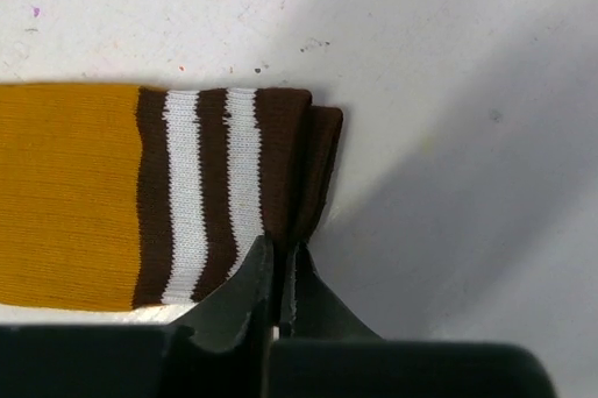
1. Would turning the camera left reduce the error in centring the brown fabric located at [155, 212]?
Yes.
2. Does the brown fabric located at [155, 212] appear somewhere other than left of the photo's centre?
No.
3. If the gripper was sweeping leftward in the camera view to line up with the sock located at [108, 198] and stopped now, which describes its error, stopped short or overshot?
Stopped short.
